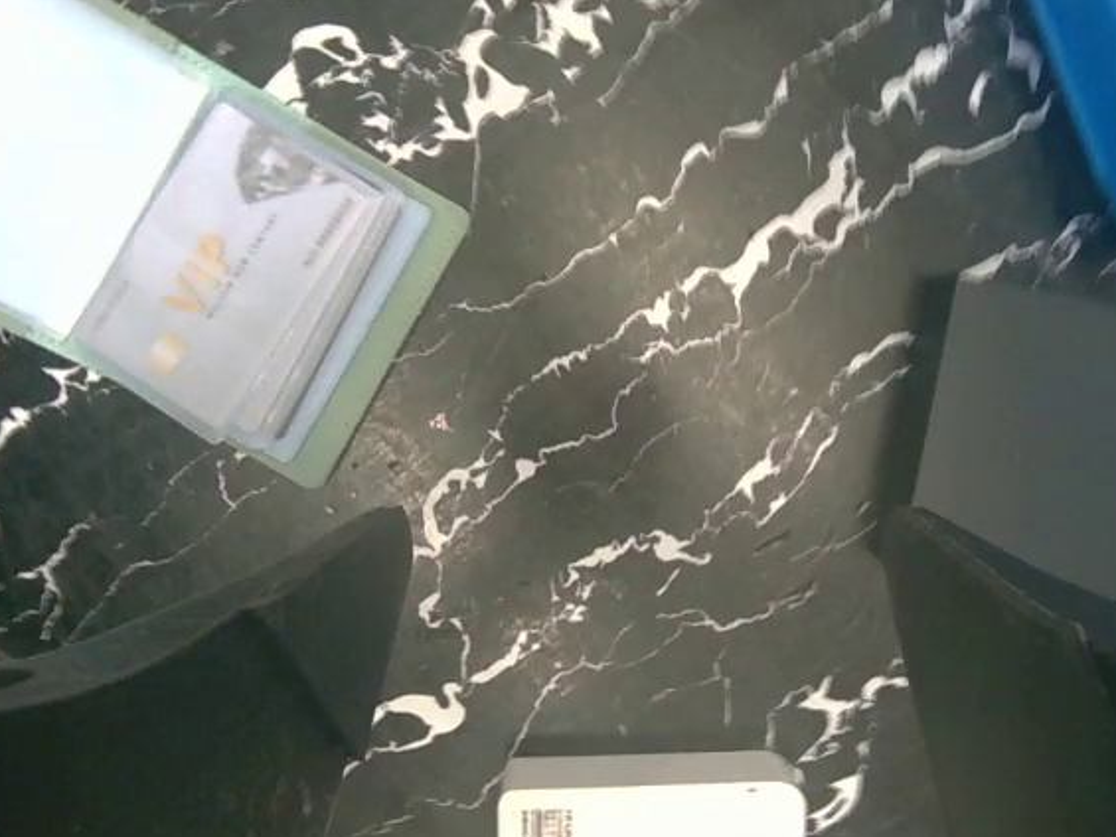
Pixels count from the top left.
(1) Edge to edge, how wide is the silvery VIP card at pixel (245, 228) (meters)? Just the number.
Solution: 0.056
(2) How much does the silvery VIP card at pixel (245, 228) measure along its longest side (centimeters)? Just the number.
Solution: 8.6
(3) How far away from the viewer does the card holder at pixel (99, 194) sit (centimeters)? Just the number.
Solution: 25.6
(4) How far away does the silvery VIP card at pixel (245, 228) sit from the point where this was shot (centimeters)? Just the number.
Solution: 26.0
